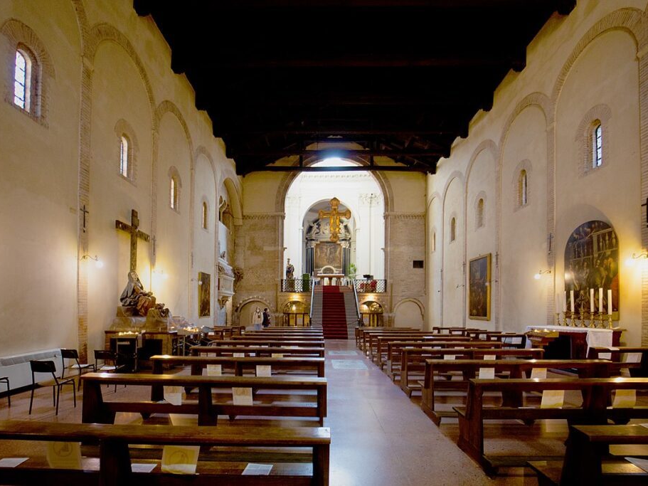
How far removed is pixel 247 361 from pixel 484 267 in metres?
12.8

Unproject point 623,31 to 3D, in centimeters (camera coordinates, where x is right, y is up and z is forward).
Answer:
(585, 413, 949)

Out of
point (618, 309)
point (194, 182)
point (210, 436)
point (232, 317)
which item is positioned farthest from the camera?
point (232, 317)

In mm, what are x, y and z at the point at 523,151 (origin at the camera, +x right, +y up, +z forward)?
(5732, 2610, 13920)

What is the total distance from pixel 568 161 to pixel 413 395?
24.0ft

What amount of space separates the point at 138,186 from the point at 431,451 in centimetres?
1003

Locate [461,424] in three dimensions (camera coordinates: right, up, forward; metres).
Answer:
(1.31, -1.72, 4.61)

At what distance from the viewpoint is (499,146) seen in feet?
51.6

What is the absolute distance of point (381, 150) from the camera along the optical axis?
74.9 feet

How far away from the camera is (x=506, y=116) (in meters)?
15.2

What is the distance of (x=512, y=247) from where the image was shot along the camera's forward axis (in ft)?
47.4

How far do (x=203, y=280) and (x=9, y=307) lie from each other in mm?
10586

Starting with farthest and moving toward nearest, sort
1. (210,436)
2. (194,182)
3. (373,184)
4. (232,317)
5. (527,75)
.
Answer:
1. (373,184)
2. (232,317)
3. (194,182)
4. (527,75)
5. (210,436)

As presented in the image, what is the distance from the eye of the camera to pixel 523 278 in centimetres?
1360

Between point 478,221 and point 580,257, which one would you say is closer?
point 580,257

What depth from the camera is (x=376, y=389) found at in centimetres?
778

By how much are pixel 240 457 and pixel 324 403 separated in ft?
3.69

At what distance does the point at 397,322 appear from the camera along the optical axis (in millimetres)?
25702

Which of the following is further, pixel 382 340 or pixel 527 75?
pixel 527 75

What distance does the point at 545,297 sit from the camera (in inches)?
480

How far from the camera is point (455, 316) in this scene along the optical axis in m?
20.1

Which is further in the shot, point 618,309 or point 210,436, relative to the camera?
point 618,309

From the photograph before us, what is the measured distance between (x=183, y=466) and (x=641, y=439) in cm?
245
